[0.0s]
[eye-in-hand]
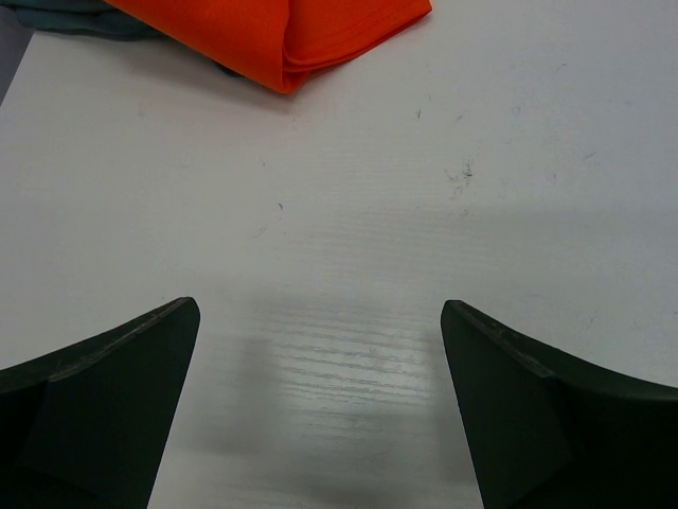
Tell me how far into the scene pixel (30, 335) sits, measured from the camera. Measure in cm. Close to 20.2cm.
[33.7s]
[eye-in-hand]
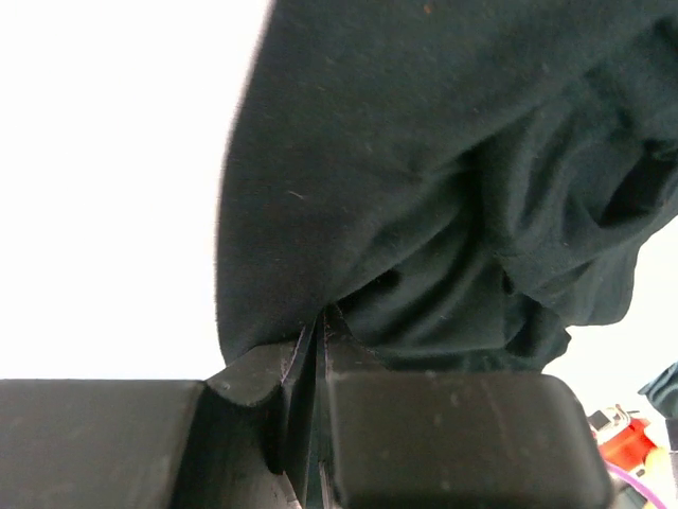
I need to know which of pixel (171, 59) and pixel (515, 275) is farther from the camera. Farther: pixel (515, 275)
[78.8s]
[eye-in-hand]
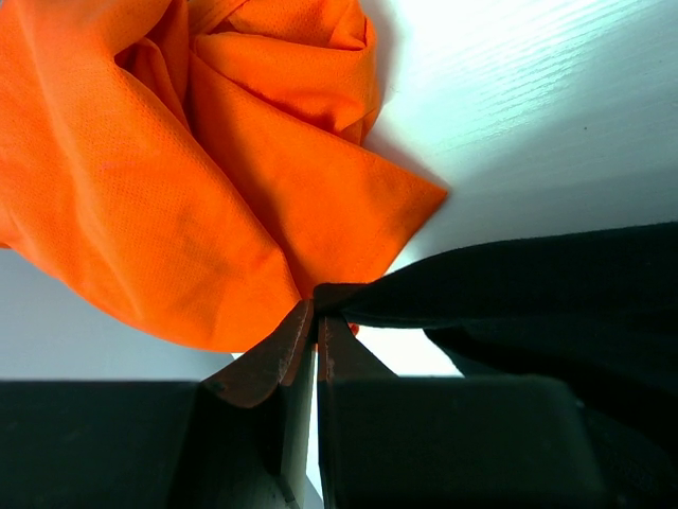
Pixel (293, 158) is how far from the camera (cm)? Looks like 17.2cm.
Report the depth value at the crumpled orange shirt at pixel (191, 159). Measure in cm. Somewhere near 15.2cm.
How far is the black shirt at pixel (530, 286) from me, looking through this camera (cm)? Close to 14.0cm.
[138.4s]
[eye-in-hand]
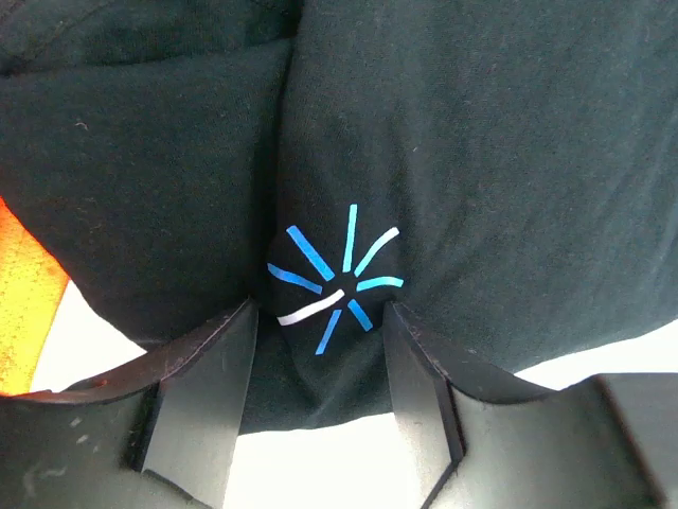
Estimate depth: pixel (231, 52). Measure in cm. Pixel (231, 52) sits about 10.6cm away.
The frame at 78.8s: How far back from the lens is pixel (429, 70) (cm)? Its depth is about 15.1cm.
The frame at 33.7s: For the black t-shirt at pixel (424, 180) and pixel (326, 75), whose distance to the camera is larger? The black t-shirt at pixel (424, 180) lies farther out.
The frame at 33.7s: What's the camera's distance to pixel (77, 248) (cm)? Close to 9.3cm.
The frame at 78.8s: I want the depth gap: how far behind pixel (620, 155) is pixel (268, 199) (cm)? Just about 5.9cm.
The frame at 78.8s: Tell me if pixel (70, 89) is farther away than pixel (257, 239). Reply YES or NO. NO.
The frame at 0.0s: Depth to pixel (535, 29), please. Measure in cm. I'd say 23.3cm.
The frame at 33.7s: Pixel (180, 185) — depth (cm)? Looks like 9.3cm.
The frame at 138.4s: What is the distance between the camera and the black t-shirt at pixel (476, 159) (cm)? I'd estimate 13.4cm.
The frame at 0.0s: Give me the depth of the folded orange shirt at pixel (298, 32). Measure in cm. Close to 21.9cm.
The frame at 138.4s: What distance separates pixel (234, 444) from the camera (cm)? 12.4cm.
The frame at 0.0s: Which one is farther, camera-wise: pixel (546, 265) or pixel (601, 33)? I think pixel (601, 33).
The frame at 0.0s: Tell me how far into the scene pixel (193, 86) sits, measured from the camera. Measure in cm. 24.7cm from the camera.
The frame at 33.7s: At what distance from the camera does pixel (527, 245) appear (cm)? That's 11.2cm.
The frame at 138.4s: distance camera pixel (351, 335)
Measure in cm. Approximately 14.9cm.
